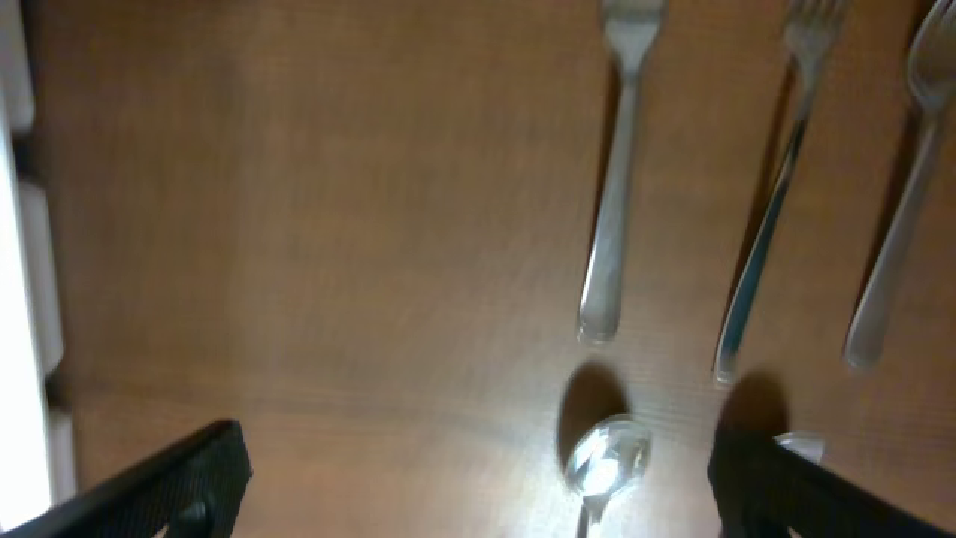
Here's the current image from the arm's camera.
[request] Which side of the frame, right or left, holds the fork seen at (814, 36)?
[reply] Right.
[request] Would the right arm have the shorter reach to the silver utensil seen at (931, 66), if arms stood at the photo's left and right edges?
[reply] Yes.
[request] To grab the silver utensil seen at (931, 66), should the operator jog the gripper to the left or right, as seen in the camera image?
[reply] Right.
